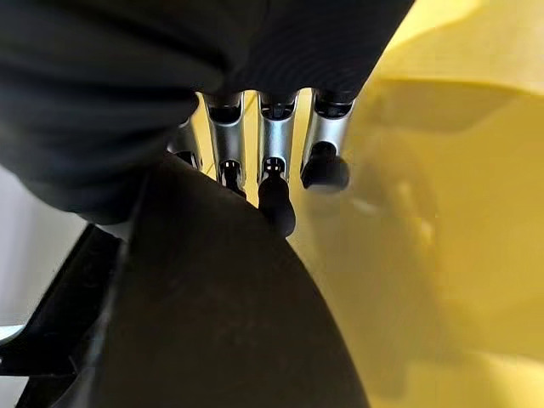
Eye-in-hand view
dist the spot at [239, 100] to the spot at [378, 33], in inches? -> 2.7
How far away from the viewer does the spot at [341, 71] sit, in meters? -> 0.078
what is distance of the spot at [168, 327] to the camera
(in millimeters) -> 49
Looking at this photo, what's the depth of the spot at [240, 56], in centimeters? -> 6.2
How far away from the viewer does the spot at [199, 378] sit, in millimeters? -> 46
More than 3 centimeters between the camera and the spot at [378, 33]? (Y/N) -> Y.
